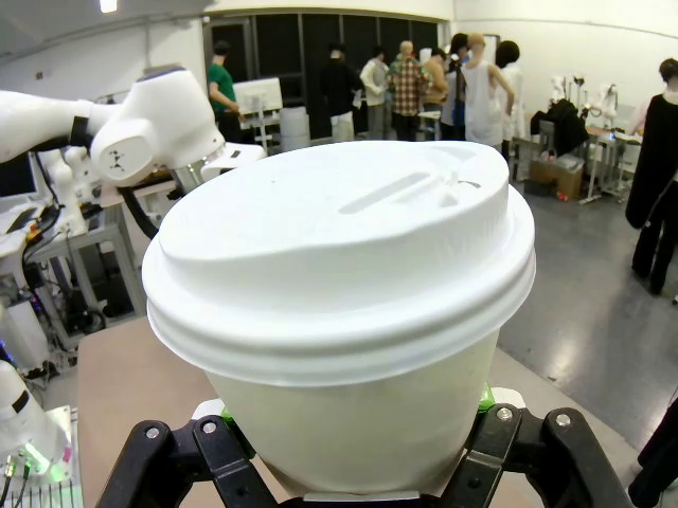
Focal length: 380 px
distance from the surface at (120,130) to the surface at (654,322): 2899 millimeters.
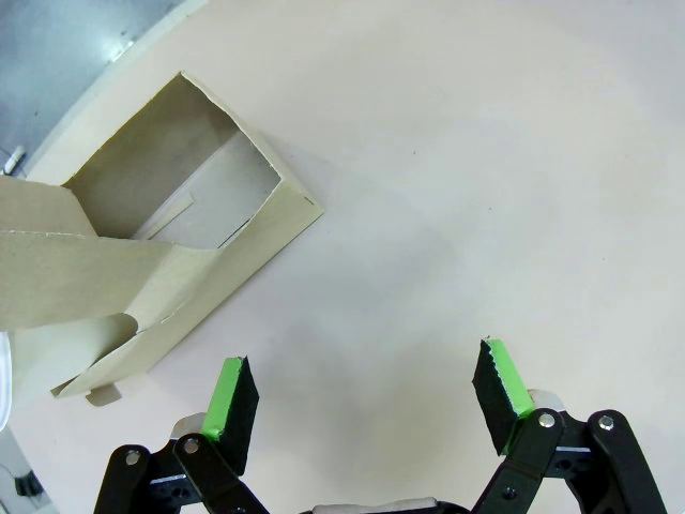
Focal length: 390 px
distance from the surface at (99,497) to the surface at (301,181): 211 millimeters.
